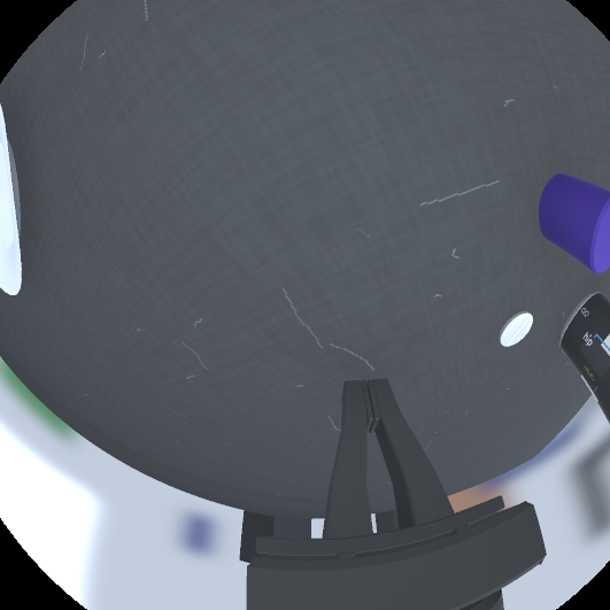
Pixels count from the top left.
How much do the fingers need to go left or right to get in line with the cylinder located at x=571, y=224?
(A) right 0.068 meters (B) left 0.068 meters
(A) right 0.068 meters
What is the projected distance from the fingertips to the surface at x=319, y=43 along the approach direction, in m?
0.011 meters
How far should you strafe to line up with the coin located at x=516, y=329?
(A) right 0.086 meters (B) left 0.086 meters
(A) right 0.086 meters
How far forward of the tool tip is the coin located at x=516, y=329, along the tool axis, in m?
0.006 meters
Can you see if the surface at x=247, y=160 is left of the fingertips?
(A) No (B) Yes
(B) Yes
